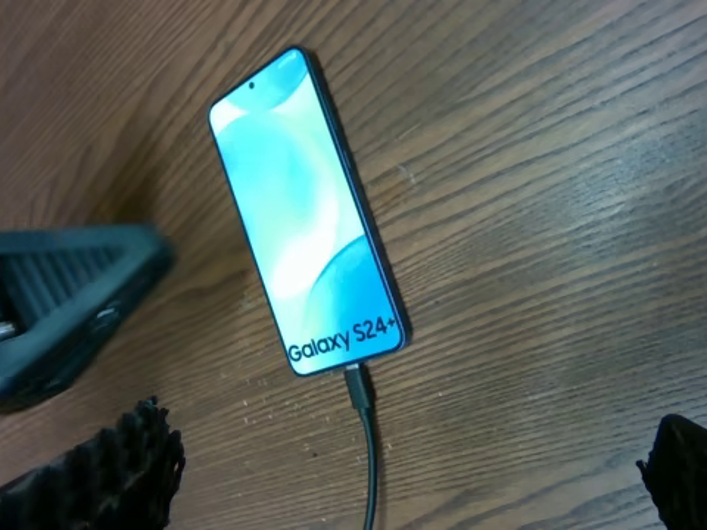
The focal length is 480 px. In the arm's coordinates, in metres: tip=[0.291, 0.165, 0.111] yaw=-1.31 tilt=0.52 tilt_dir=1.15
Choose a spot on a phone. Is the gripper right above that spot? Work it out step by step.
Phone: pixel (333, 299)
Going straight down, the gripper lands at: (538, 316)
Error right in the image ≈ -0.100 m
Error up in the image ≈ 0.000 m
Image right, in the arm's axes = (cos(yaw), sin(yaw)) = (cos(-1.31), sin(-1.31)) = (0.258, -0.966)
Image up, in the arm's axes = (-sin(yaw), cos(yaw)) = (0.966, 0.258)
Move = error right * image right + error up * image up = -0.100 * (0.258, -0.966) + 0.000 * (0.966, 0.258) = (-0.026, 0.097) m
New position = tip + move = (0.291, 0.165) + (-0.026, 0.097) = (0.265, 0.262) m
Length of the move = sqrt((-0.026)^2 + 0.097^2) = 0.100 m
Lined up (within 0.02 m)? 0.100 >= 0.02, so no
